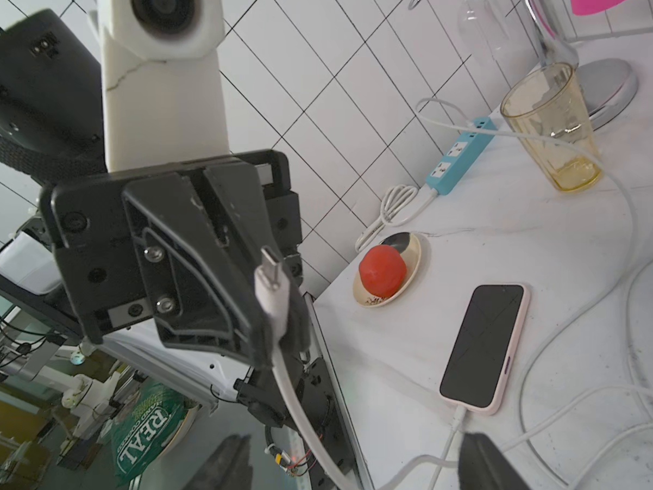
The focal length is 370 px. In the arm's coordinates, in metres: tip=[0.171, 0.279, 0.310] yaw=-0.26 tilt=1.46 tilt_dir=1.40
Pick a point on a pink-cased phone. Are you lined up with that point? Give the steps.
Pink-cased phone: at (482, 343)
Where the gripper would land, going straight down: below the image
Error right in the image ≈ -0.035 m
Error up in the image ≈ 0.245 m
Image right, in the arm's axes = (cos(yaw), sin(yaw)) = (cos(-0.26), sin(-0.26)) = (0.966, -0.257)
Image up, in the arm's axes = (-sin(yaw), cos(yaw)) = (0.257, 0.966)
Move = error right · image right + error up · image up = -0.035 · (0.966, -0.257) + 0.245 · (0.257, 0.966) = (0.029, 0.246) m
Target = tip + move = (0.171, 0.279) + (0.029, 0.246) = (0.200, 0.525) m
Distance to move = √(0.029² + 0.246²) = 0.248 m
Lined up (within 0.02 m)? 0.248 ≥ 0.02, so no
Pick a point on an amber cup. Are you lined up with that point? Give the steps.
Amber cup: at (555, 128)
Where the gripper would land, going straight down: below the image
Error right in the image ≈ 0.153 m
Error up in the image ≈ 0.376 m
Image right, in the arm's axes = (cos(yaw), sin(yaw)) = (cos(-0.26), sin(-0.26)) = (0.966, -0.257)
Image up, in the arm's axes = (-sin(yaw), cos(yaw)) = (0.257, 0.966)
Move = error right · image right + error up · image up = 0.153 · (0.966, -0.257) + 0.376 · (0.257, 0.966) = (0.244, 0.324) m
Target = tip + move = (0.171, 0.279) + (0.244, 0.324) = (0.415, 0.603) m
Distance to move = √(0.244² + 0.324²) = 0.406 m
Lined up (within 0.02 m)? 0.406 ≥ 0.02, so no
